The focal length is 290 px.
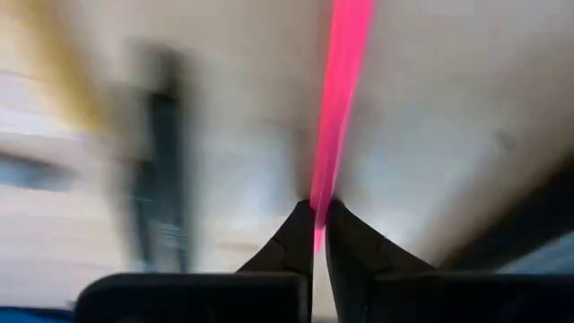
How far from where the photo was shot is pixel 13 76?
0.069 m

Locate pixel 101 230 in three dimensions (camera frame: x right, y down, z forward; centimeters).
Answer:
(-7.9, 2.8, 12.2)

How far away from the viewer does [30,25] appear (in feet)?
0.200

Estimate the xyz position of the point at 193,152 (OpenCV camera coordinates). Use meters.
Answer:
(-0.028, -0.003, 0.086)

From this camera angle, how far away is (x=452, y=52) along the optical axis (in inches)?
2.42

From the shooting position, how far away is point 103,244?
13.1cm

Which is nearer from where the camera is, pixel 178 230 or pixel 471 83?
pixel 471 83

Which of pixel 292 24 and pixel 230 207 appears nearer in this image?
pixel 292 24

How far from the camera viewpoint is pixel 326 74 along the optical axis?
65mm

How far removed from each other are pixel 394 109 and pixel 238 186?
0.179ft

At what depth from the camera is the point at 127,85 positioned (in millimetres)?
70

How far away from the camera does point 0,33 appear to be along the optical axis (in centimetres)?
6.2

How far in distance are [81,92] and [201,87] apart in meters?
0.031

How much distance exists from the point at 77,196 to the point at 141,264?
0.058m

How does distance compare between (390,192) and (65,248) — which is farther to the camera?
(65,248)

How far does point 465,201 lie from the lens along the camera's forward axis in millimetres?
98

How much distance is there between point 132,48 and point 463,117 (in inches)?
3.18
